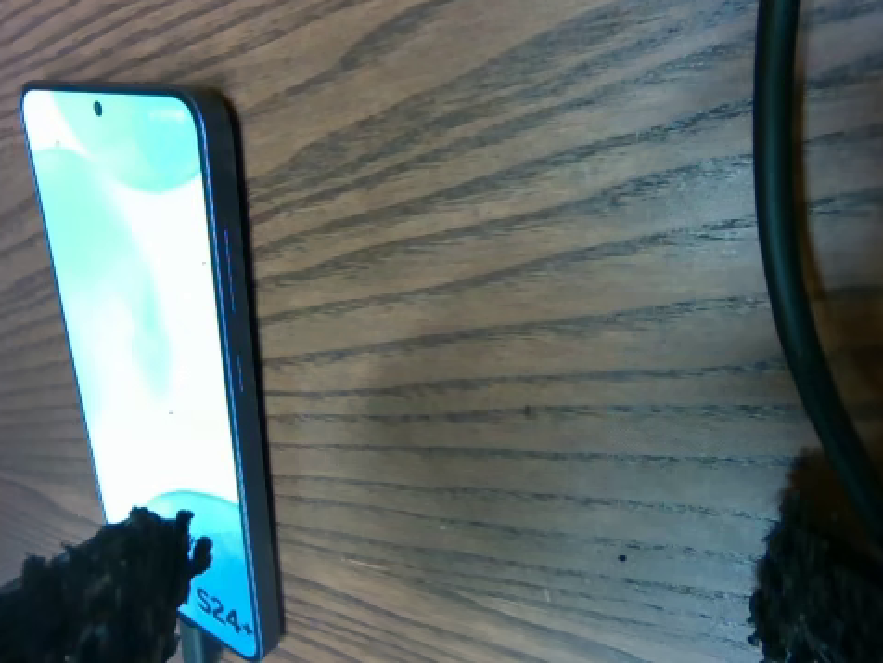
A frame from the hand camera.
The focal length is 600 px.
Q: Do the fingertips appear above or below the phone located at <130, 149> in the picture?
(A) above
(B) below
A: (B) below
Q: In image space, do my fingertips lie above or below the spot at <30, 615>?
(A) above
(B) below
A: (A) above
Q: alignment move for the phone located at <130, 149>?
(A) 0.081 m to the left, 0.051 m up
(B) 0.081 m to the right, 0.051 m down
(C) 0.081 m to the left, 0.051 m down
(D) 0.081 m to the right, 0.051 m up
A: (A) 0.081 m to the left, 0.051 m up
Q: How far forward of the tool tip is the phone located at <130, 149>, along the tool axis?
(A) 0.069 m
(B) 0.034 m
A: (A) 0.069 m
